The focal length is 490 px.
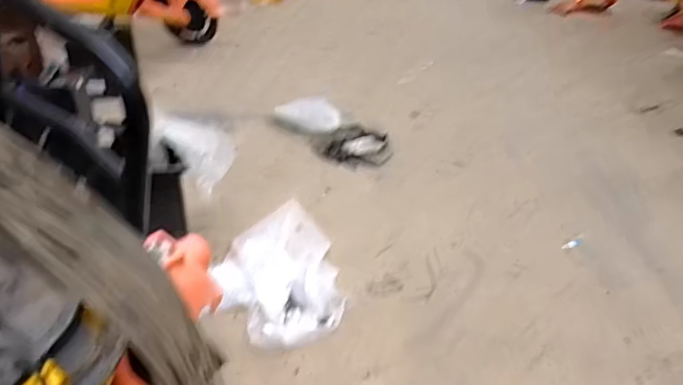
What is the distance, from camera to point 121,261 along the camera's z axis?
392 millimetres

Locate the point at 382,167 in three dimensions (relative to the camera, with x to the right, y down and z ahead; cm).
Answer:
(15.2, -9.3, 177.9)

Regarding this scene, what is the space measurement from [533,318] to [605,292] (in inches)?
8.45

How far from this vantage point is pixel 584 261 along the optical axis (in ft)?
4.160

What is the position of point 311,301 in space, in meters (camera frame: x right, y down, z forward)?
(-0.070, 0.251, 1.123)

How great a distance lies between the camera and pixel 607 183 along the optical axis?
1.632 m

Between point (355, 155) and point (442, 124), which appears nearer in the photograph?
point (355, 155)

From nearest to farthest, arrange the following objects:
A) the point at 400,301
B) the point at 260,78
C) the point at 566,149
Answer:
the point at 400,301 → the point at 566,149 → the point at 260,78

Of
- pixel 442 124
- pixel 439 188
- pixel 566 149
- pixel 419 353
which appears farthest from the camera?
pixel 442 124

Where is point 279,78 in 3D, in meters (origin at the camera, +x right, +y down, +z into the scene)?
(-0.316, -0.581, 2.467)

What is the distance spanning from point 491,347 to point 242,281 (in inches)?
23.12

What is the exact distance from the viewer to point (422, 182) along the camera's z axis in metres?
1.702

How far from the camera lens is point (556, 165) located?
1745 mm

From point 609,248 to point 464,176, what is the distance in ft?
1.691

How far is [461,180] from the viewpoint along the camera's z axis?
1.654m

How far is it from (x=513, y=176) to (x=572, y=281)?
20.92 inches

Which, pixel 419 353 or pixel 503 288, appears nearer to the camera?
pixel 419 353

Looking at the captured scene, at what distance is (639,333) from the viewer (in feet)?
3.536

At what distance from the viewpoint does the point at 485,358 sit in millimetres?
1019

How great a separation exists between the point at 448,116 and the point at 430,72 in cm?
42.0

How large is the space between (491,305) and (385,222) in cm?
46.4

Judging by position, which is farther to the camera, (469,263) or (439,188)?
(439,188)

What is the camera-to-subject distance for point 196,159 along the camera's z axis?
3.652ft
